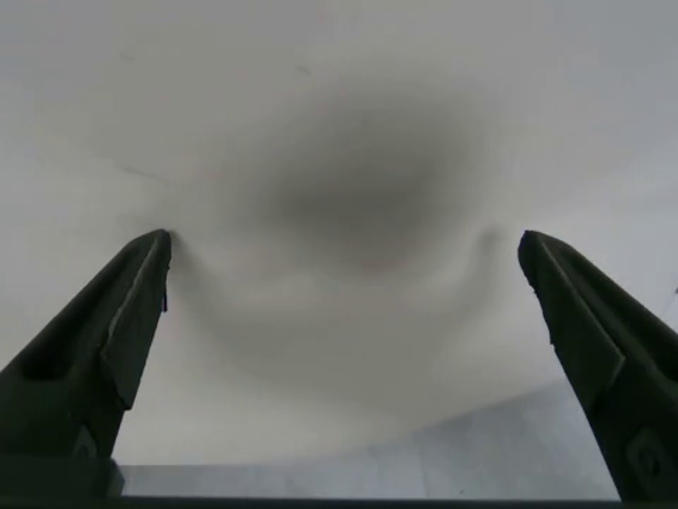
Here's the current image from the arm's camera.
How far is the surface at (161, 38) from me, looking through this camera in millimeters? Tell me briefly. The distance between the lens and the surface at (161, 38) is 120 millimeters.
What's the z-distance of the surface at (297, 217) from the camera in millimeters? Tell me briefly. The depth of the surface at (297, 217) is 163 millimeters.
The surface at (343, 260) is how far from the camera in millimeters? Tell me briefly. From the viewpoint of this photo, the surface at (343, 260) is 176 millimeters away.
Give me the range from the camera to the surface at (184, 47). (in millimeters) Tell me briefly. Seen from the camera, the surface at (184, 47) lies at a depth of 122 millimeters.
